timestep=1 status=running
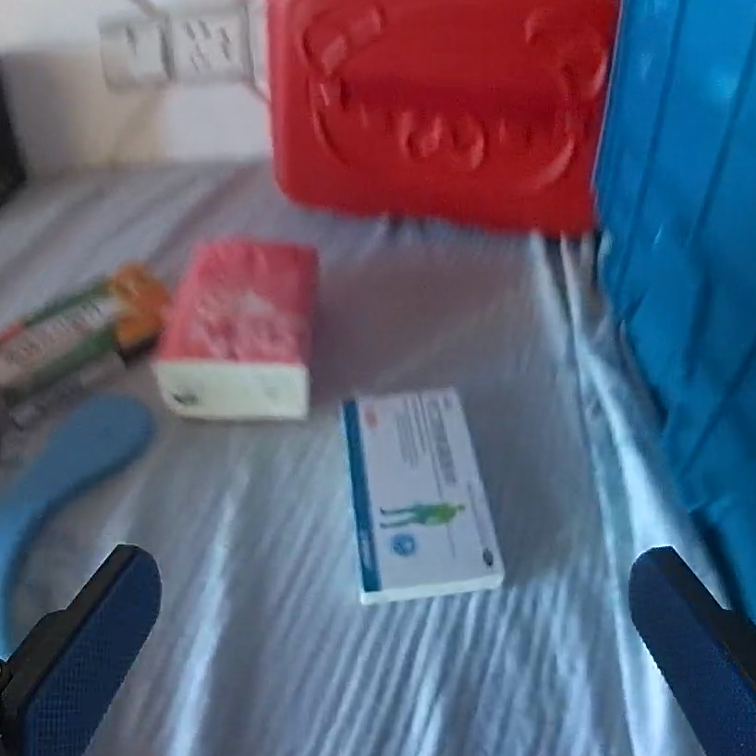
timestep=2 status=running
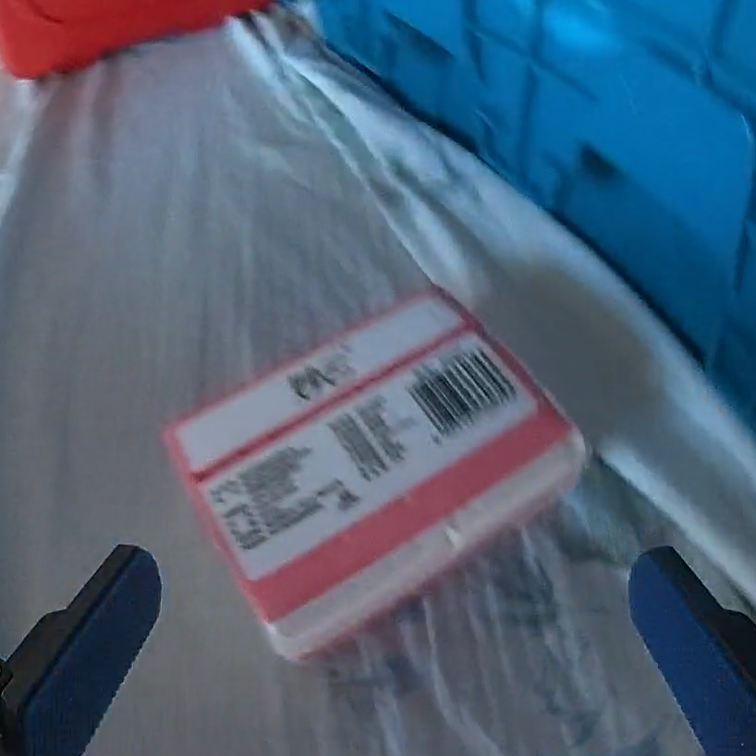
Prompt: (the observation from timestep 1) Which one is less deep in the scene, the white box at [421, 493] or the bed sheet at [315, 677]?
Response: The bed sheet.

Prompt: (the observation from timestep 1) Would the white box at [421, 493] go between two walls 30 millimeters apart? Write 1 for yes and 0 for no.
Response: 0

